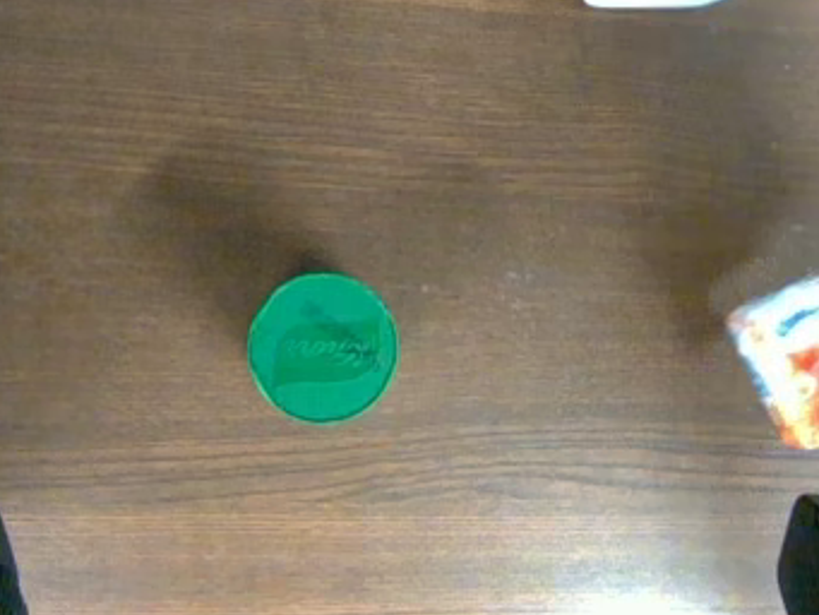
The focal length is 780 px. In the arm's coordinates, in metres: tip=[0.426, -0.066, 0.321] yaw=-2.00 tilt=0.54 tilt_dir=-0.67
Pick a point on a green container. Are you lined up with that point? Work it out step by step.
Green container: at (323, 347)
Spot straight below the gripper: (322, 382)
Offset right in the image ~ 0.001 m
Offset up in the image ~ 0.016 m
Image right, in the arm's axes = (cos(yaw), sin(yaw)) = (cos(-2.00), sin(-2.00)) = (-0.416, -0.909)
Image up, in the arm's axes = (-sin(yaw), cos(yaw)) = (0.909, -0.416)
Move = offset right * image right + offset up * image up = 0.001 * (-0.416, -0.909) + 0.016 * (0.909, -0.416) = (0.014, -0.008) m
Target = tip + move = (0.426, -0.066) + (0.014, -0.008) = (0.440, -0.074) m
Length of the move = sqrt(0.014**2 + (-0.008)**2) = 0.016 m
Lined up (within 0.02 m)? 0.016 < 0.02, so yes
